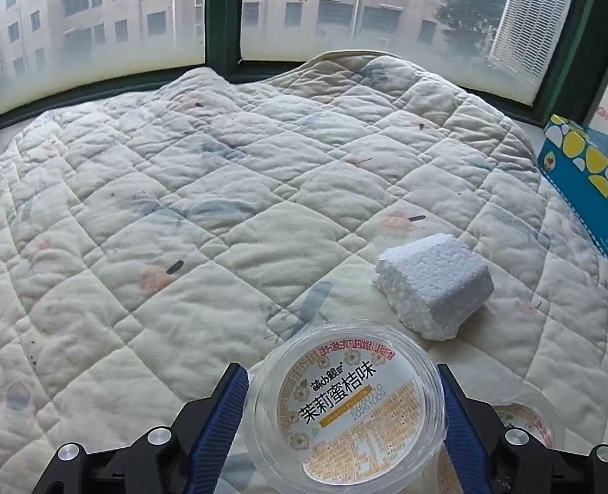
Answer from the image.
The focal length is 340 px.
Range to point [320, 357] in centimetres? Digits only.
11.6
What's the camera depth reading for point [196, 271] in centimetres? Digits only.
20.8
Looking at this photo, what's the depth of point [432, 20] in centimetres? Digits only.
43.7
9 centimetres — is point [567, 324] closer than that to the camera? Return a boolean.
False
